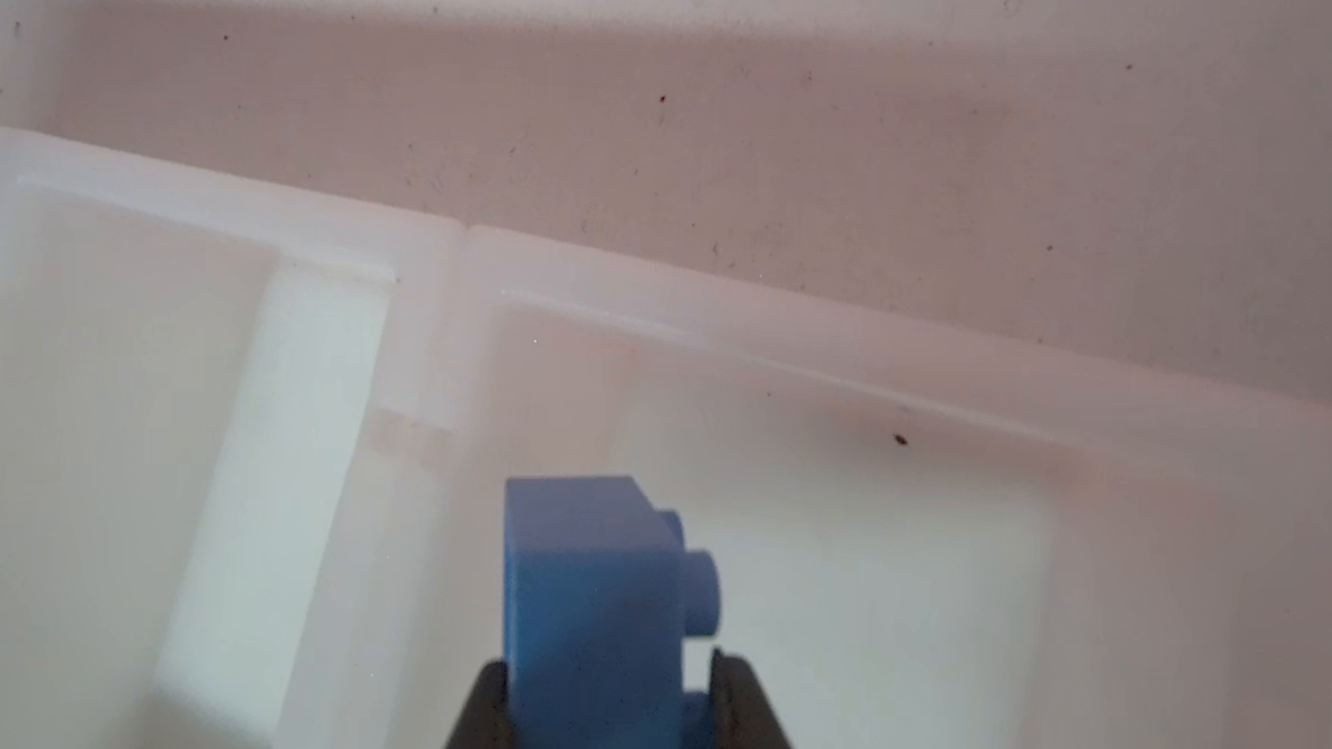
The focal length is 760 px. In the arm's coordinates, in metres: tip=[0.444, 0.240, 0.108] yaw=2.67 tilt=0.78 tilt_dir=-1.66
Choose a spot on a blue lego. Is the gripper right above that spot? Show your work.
Blue lego: pixel (607, 581)
Where the gripper would land: (590, 703)
Offset right in the image ≈ 0.009 m
Offset up in the image ≈ 0.016 m
Image right, in the arm's axes = (cos(yaw), sin(yaw)) = (cos(2.67), sin(2.67)) = (-0.891, 0.454)
Image up, in the arm's axes = (-sin(yaw), cos(yaw)) = (-0.454, -0.891)
Move = offset right * image right + offset up * image up = 0.009 * (-0.891, 0.454) + 0.016 * (-0.454, -0.891) = (-0.015, -0.010) m
Target = tip + move = (0.444, 0.240) + (-0.015, -0.010) = (0.429, 0.230) m
Length of the move = sqrt((-0.015)^2 + (-0.010)^2) = 0.018 m
Lined up (within 0.02 m)? 0.018 < 0.02, so yes
